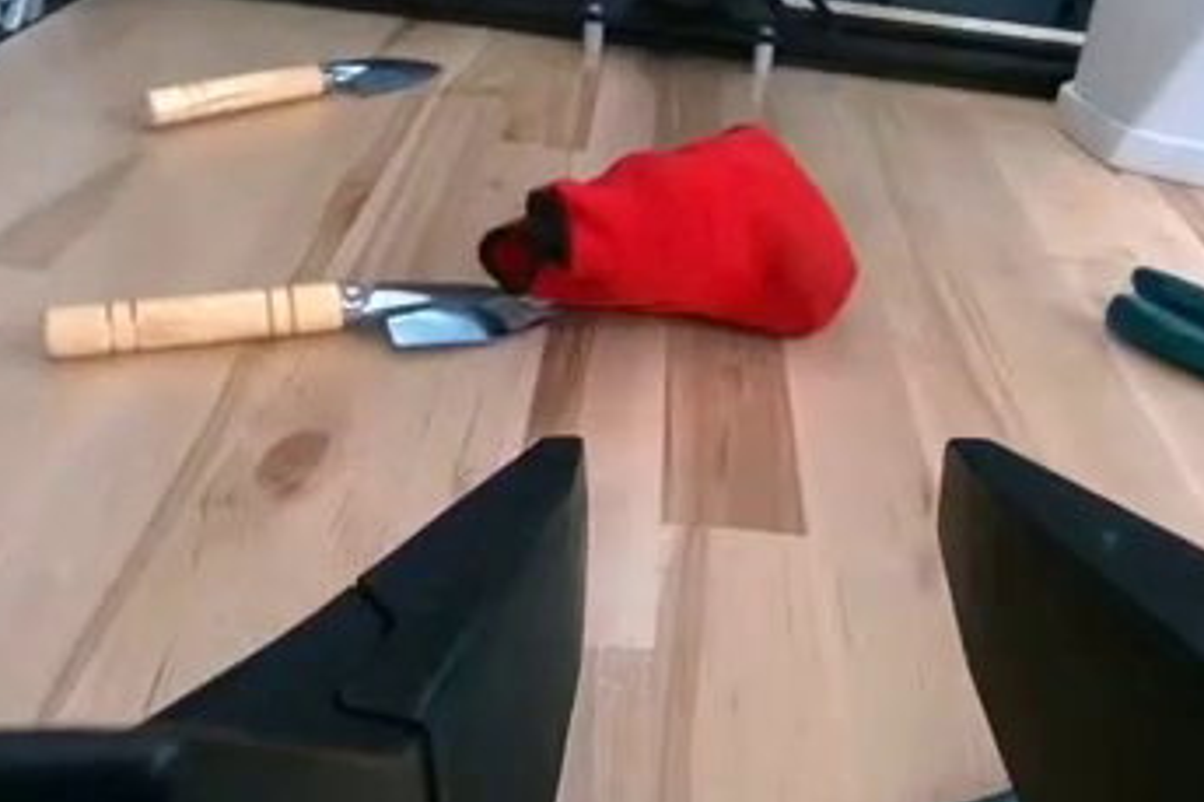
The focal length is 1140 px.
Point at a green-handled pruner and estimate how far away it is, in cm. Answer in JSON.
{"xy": [1181, 320], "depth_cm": 45.5}
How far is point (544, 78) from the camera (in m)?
0.65
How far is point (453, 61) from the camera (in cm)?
65.4
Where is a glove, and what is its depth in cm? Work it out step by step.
Pixel: (705, 236)
Edge pixels: (529, 198), (848, 242)
Size in pixels = √((848 − 529)² + (242 − 198)²) = 322 px
Real size ≈ 12.2 cm
Distance = focal length × real size ÷ size in pixels = 1140 × 12.2 ÷ 322 = 43.2 cm
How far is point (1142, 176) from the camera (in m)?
0.64
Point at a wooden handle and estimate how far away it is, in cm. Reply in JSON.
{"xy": [99, 330], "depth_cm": 36.3}
